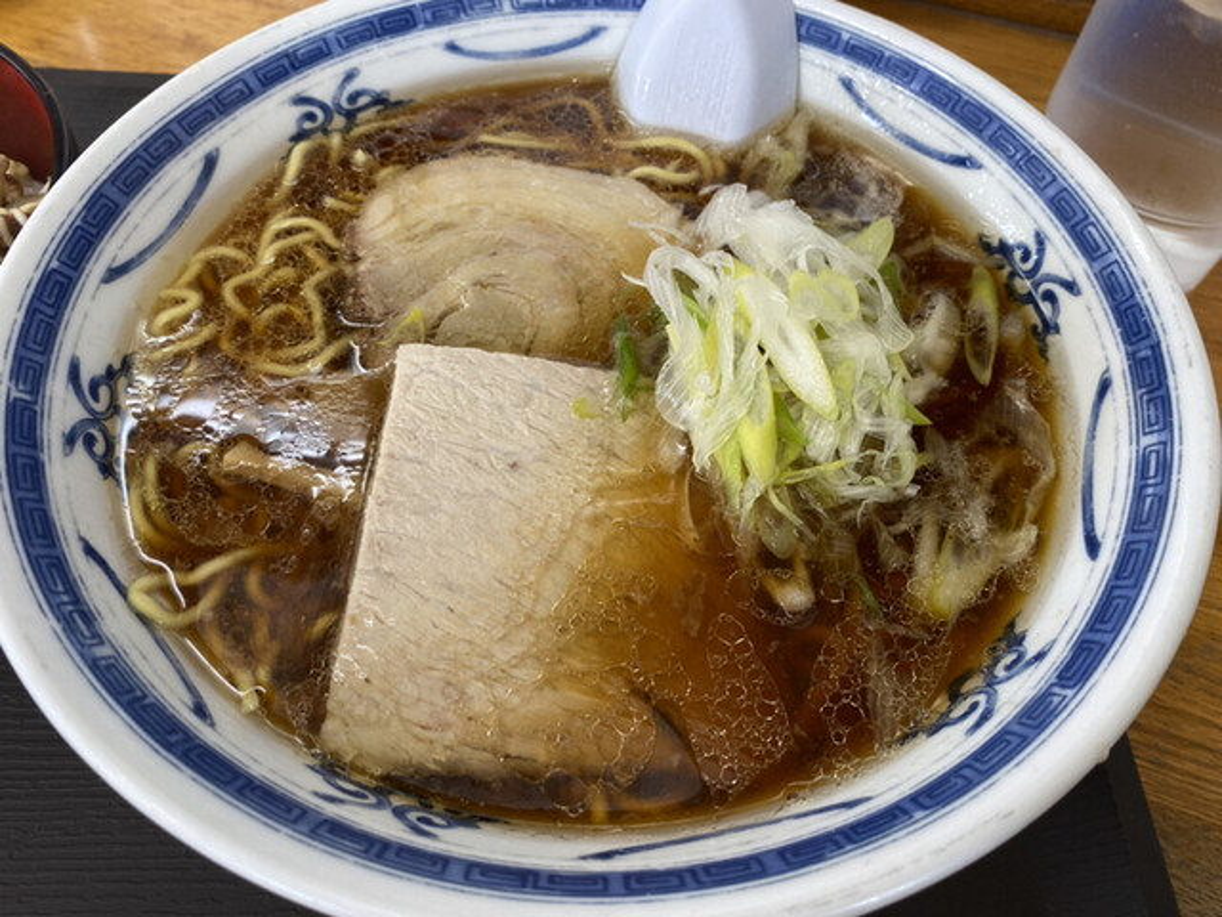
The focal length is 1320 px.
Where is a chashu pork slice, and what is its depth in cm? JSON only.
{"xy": [495, 575], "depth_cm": 20.6}
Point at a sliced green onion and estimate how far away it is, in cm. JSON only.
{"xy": [982, 325], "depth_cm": 23.8}
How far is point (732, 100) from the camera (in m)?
0.260
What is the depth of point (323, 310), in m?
0.241
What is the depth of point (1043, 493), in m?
0.221
